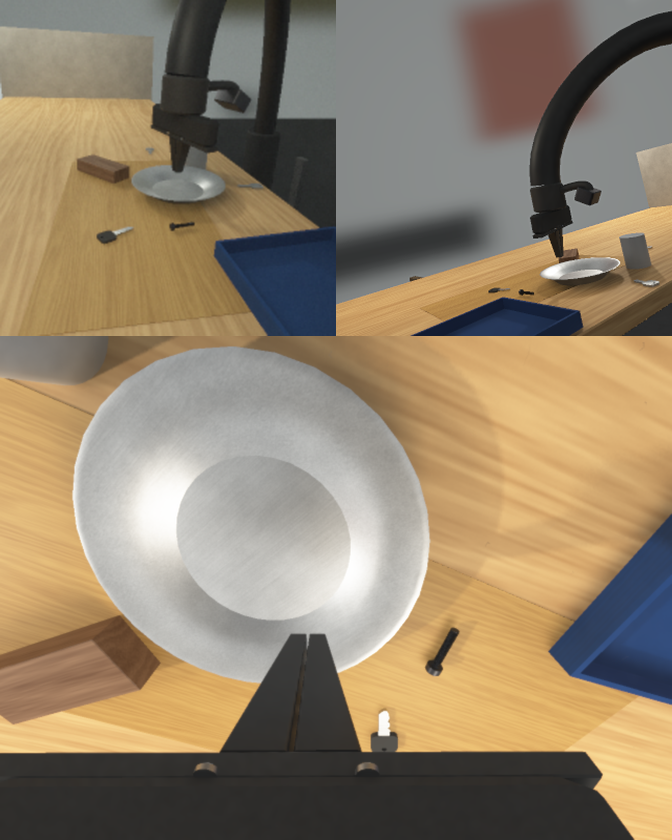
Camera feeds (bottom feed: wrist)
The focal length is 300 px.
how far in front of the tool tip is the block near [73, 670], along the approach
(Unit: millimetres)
The gripper's remaining advance to be level with the block near [73, 670] is 28 mm.

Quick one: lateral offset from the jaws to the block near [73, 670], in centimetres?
In the left-right direction, the block near [73, 670] is displaced from the claw by 12.9 cm left.

